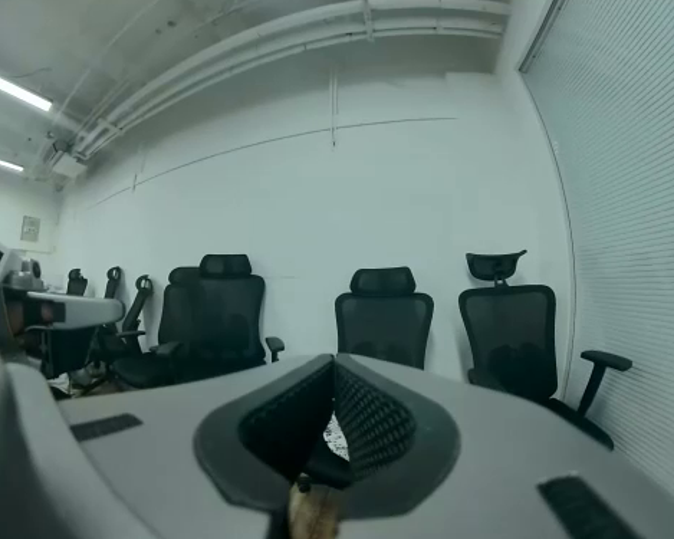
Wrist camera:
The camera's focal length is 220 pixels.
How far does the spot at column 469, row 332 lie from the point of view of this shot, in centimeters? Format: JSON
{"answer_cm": 90.9}
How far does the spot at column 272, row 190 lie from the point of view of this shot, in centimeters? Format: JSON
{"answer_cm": 146.0}
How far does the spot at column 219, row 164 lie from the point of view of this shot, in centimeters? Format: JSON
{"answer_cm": 158.5}
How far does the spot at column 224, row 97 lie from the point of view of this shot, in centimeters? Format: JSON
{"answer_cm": 164.6}
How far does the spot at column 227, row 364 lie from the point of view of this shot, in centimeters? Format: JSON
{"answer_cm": 122.7}
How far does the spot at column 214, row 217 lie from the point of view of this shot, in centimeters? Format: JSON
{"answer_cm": 156.4}
